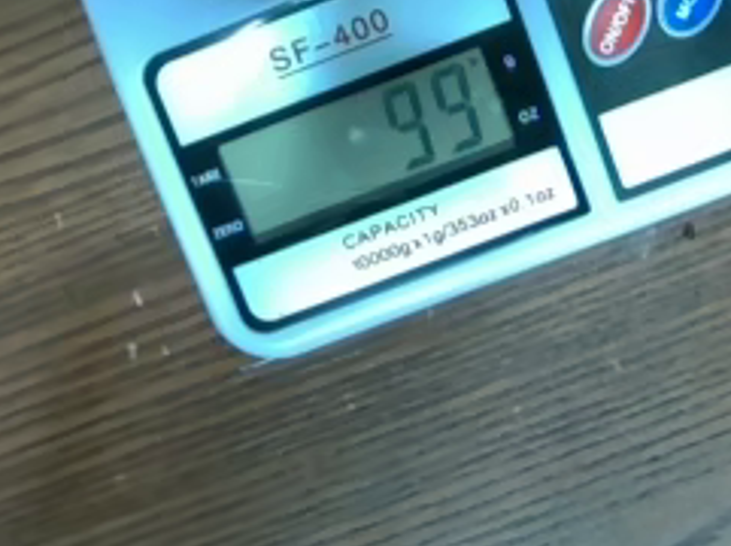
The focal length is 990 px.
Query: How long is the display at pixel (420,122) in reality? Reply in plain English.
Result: The physical length of the display at pixel (420,122) comes to roughly 5.2 centimeters.
